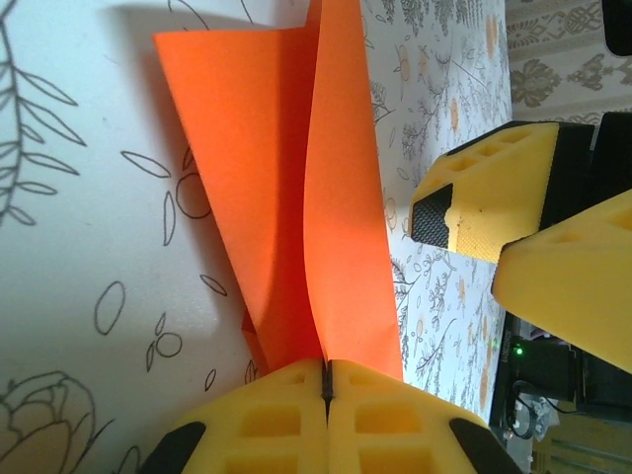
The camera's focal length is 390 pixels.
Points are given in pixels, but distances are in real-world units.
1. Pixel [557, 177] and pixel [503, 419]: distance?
15.0 inches
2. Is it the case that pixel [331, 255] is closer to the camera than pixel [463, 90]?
Yes
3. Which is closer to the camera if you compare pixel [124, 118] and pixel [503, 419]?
Pixel [124, 118]
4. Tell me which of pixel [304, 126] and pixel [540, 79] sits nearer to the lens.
Pixel [304, 126]
